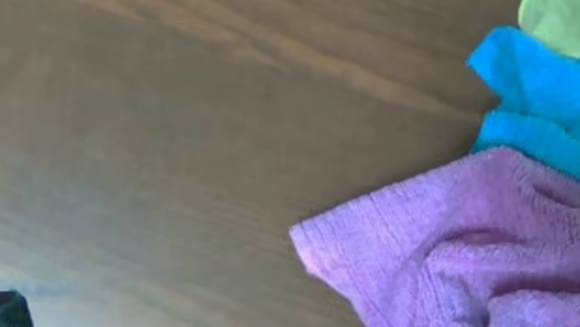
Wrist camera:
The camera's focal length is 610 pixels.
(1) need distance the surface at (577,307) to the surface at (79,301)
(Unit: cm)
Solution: about 28.8 centimetres
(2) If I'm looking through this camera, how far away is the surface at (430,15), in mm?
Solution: about 432 millimetres
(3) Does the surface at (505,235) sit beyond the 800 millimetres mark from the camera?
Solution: no
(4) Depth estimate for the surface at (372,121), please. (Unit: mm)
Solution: about 413 millimetres
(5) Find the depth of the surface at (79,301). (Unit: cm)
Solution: about 37.9 centimetres
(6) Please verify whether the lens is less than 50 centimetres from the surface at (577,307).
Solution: yes
